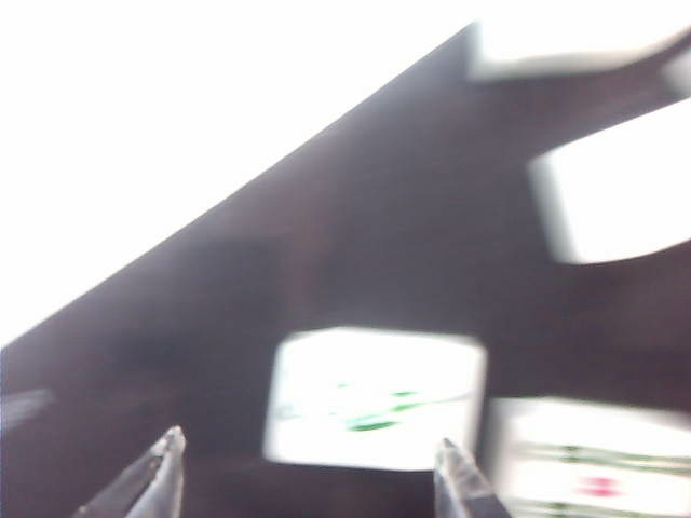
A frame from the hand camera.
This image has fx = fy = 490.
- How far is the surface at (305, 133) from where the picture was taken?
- 0.15 meters.
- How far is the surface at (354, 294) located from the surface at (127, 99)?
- 0.10 meters.
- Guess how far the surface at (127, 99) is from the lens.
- 0.16 meters.
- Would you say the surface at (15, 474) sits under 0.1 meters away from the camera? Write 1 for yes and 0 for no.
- 0
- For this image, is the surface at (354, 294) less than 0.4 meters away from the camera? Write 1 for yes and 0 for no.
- 1
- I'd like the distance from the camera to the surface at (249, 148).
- 0.15 meters.
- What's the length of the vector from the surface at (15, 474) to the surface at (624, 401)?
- 0.19 meters.
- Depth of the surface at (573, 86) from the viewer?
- 0.15 meters.
